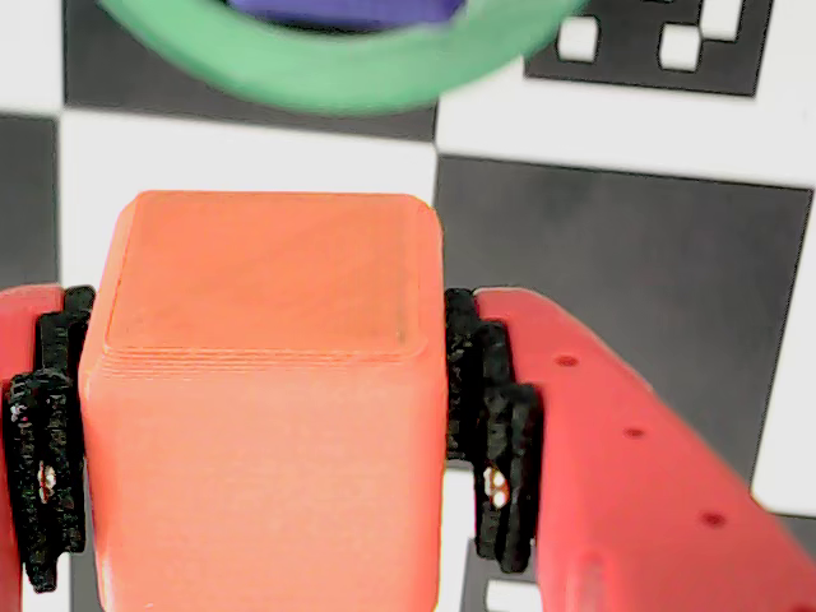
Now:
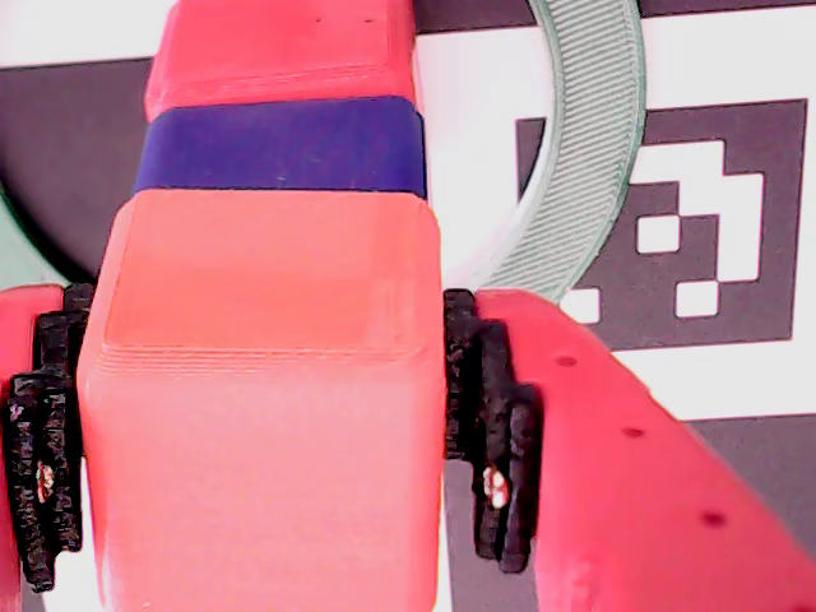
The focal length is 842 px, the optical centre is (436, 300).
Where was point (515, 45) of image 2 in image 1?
out of view
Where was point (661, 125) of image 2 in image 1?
out of view
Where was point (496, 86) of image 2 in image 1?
out of view
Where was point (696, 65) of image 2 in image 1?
out of view
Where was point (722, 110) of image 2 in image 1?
out of view
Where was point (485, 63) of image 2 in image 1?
out of view
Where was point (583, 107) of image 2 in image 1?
out of view
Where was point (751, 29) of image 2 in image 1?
out of view
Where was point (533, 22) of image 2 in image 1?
out of view
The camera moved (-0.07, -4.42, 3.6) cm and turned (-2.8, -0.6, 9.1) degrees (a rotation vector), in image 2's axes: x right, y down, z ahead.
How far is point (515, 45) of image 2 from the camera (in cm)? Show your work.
Same point in image 1: out of view, so can't triangulate
Estimated depth ≈ 9.9 cm
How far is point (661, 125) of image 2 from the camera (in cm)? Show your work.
Same point in image 1: out of view, so can't triangulate
Estimated depth ≈ 10.4 cm
